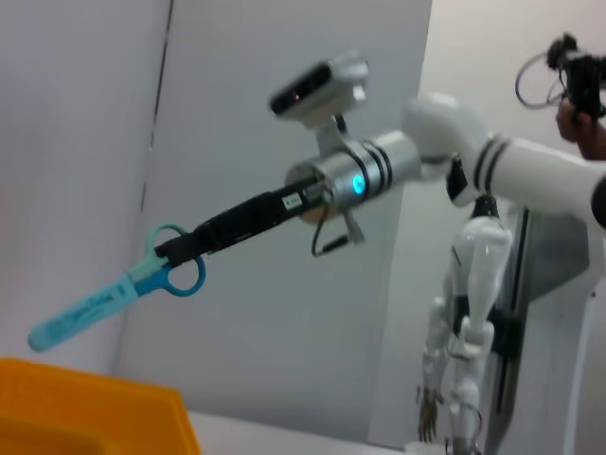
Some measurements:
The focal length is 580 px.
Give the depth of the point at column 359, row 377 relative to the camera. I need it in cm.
Approx. 84.9 cm
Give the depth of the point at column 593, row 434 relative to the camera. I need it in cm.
Approx. 250.6 cm
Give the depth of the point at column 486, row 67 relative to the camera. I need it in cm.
Approx. 255.2 cm
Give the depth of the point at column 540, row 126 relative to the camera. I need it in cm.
Approx. 250.3 cm
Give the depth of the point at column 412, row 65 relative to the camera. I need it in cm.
Approx. 85.5 cm
